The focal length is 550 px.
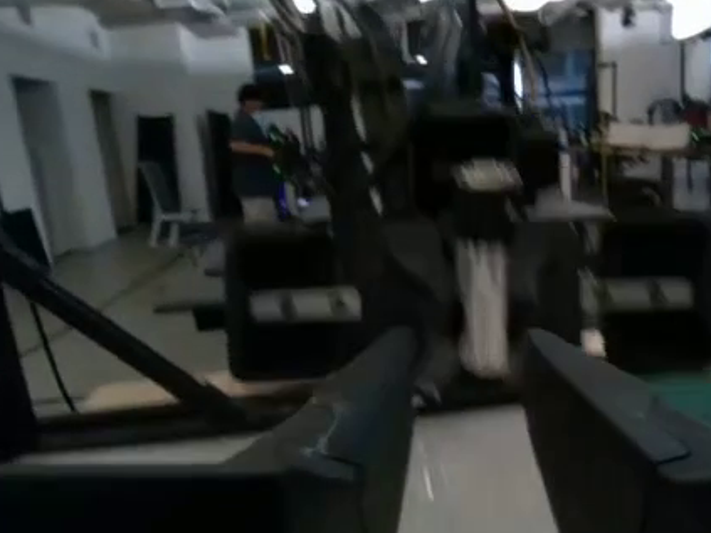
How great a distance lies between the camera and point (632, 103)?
5.00 meters

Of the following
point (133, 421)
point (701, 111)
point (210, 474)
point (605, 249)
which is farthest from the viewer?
point (701, 111)

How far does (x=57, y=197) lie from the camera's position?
564.0 centimetres

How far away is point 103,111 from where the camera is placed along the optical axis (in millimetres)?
5703

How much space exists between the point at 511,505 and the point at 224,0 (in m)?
5.62

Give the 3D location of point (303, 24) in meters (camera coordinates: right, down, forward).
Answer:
(-0.041, -0.195, 0.443)

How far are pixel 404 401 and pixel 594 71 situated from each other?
571.4 centimetres

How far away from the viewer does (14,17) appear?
17.256ft

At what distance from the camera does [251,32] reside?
213.12 inches

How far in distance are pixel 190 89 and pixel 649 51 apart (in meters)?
4.48

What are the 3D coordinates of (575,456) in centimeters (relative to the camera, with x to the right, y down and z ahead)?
(3.3, 2.8, 7.9)

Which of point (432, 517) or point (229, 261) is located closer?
point (229, 261)

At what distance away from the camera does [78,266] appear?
17.804ft

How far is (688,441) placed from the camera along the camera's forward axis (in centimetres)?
6.0

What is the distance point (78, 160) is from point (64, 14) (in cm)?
138.8

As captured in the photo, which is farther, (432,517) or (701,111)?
(701,111)

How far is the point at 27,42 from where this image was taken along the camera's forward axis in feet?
17.57

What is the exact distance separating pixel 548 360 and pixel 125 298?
15.311 feet

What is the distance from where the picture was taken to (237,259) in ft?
0.73

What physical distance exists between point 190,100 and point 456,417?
18.377ft

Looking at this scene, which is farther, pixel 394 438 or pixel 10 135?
pixel 10 135

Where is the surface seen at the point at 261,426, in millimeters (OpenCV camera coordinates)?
(-98, 169, 595)

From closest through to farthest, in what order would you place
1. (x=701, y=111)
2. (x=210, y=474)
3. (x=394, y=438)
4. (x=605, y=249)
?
(x=210, y=474) < (x=394, y=438) < (x=605, y=249) < (x=701, y=111)
